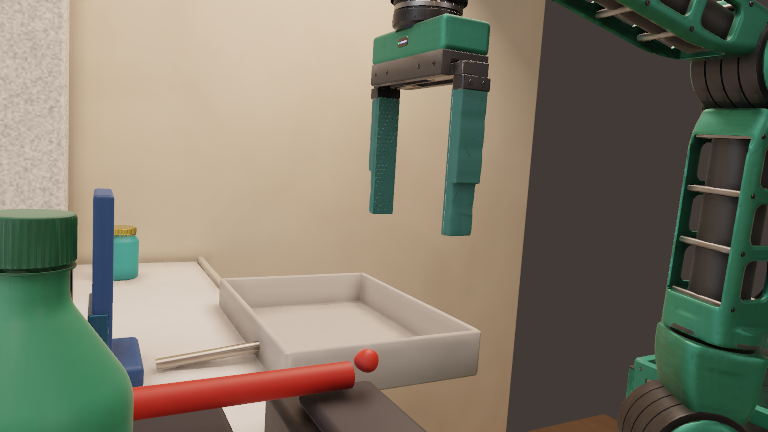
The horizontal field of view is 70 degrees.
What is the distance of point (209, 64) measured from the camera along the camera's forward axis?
1594 mm

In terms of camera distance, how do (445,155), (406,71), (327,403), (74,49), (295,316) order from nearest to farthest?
(406,71), (327,403), (295,316), (74,49), (445,155)

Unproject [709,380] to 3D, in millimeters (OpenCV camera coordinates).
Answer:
(367, 185, 615)

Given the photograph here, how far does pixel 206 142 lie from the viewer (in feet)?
5.302

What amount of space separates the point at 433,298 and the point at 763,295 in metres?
1.479

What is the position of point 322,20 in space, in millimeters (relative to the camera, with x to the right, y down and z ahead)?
(-195, -621, 1734)

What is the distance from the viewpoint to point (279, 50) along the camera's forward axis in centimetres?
168.3

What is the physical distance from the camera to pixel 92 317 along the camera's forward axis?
2.369 feet

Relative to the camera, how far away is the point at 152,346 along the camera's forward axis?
0.926m

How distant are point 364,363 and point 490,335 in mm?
1704

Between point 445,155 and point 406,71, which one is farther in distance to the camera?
point 445,155

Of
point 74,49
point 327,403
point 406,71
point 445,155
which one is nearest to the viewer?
point 406,71

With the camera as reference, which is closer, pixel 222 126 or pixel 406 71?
pixel 406 71

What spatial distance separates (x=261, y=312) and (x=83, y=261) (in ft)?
2.096

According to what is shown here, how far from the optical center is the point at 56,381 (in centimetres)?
26.3

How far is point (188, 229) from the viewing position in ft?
5.322

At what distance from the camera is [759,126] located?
0.571m

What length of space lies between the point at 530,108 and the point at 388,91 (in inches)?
68.18

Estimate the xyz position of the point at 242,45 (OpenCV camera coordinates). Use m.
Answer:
(-0.423, -0.509, 1.630)

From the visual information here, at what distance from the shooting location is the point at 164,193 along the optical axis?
5.182ft

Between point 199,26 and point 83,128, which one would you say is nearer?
point 83,128

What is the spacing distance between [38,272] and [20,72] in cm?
122.6

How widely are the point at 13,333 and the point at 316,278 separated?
1028 millimetres
